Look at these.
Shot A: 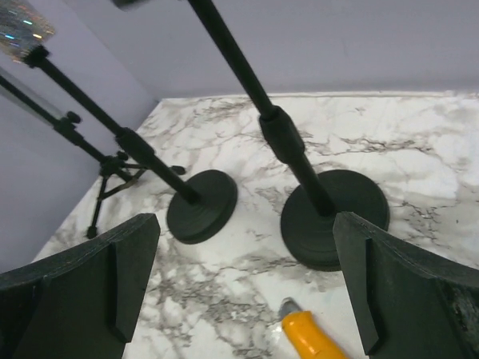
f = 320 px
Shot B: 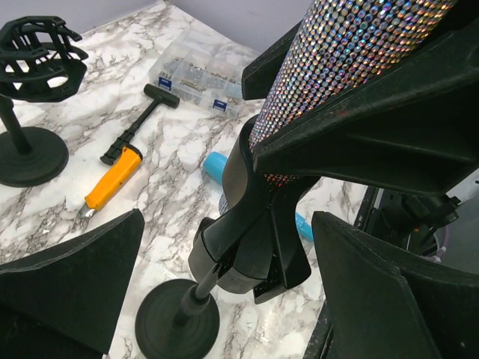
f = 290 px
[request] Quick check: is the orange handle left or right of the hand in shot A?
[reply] Right
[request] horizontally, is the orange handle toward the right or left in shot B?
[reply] Left
